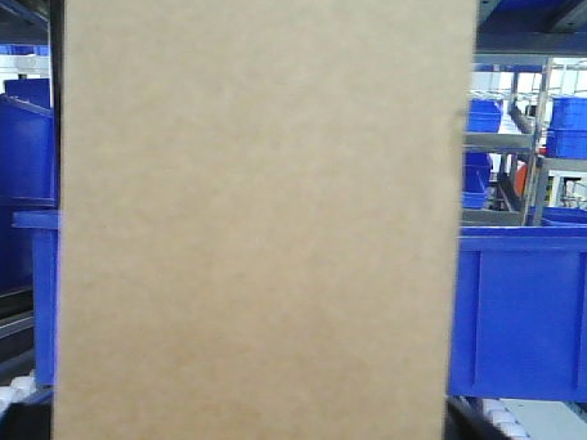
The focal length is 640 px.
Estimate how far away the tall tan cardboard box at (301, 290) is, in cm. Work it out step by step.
True span: about 4.9 cm
Edge pixels: (60, 283), (452, 295)
Span in pixels = sqrt((452 - 60)^2 + (295 - 283)^2) = 392 px
Depth = focal length * true span / span in pixels = 640 * 4.9 / 392 = 8.0 cm
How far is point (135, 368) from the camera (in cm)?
8.0
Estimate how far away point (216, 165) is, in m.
0.08
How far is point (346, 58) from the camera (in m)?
0.08
